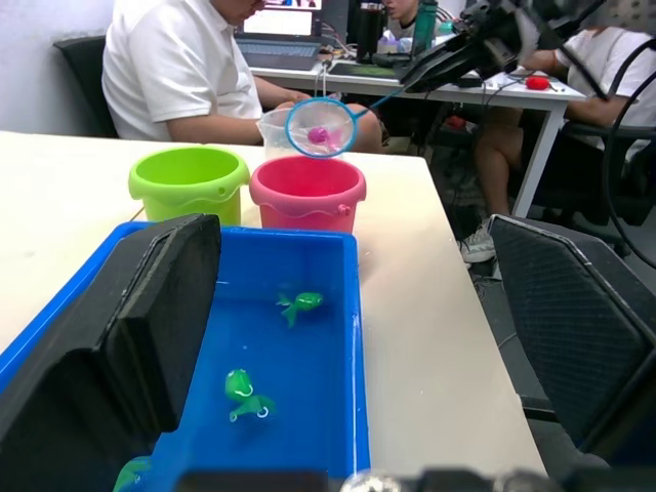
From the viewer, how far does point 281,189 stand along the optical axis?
1.405 feet

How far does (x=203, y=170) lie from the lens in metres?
0.443

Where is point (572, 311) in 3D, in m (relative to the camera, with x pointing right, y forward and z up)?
(0.042, 0.068, -0.011)

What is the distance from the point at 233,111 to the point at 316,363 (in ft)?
2.747

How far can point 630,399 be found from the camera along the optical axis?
6.0 centimetres

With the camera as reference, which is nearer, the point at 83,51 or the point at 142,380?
the point at 142,380

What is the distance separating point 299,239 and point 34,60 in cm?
84.5

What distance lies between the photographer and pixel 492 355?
1.114 ft

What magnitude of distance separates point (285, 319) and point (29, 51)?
0.858 meters

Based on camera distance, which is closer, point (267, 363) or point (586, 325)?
point (586, 325)

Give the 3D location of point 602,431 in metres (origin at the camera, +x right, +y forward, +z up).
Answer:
(0.045, 0.065, -0.031)

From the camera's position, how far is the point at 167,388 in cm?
6.6

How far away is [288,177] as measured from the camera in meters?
0.429

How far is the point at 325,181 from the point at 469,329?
20.6cm

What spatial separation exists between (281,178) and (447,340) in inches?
9.01

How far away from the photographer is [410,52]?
137.1 centimetres

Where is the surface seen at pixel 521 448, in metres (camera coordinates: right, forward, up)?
(0.131, 0.270, -0.138)

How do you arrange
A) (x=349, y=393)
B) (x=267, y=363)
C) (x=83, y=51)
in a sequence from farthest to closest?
(x=83, y=51) → (x=267, y=363) → (x=349, y=393)

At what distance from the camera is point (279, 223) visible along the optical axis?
0.368 m

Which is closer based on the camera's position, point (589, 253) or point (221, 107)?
point (589, 253)

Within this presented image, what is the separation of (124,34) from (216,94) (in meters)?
0.214

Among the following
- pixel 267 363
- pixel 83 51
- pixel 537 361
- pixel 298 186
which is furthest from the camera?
pixel 83 51

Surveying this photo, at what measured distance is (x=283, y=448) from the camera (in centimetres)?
24.4
